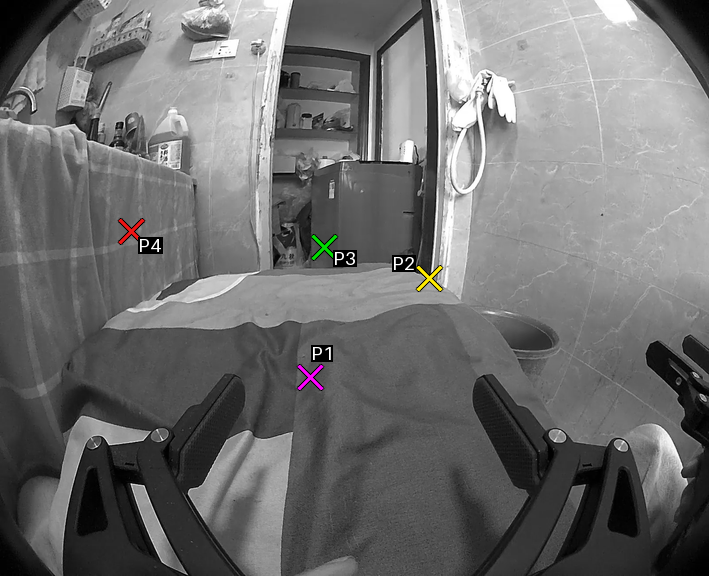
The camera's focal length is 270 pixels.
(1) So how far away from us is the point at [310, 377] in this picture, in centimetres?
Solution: 21.2 centimeters.
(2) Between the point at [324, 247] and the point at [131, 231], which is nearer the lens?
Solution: I'd say the point at [131, 231].
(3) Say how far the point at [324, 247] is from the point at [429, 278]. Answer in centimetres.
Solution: Straight line: 63.6 centimeters.
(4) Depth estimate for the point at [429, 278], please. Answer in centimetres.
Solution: The depth is 117.7 centimeters.
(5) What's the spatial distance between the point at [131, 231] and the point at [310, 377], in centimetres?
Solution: That's roughly 36.5 centimeters.
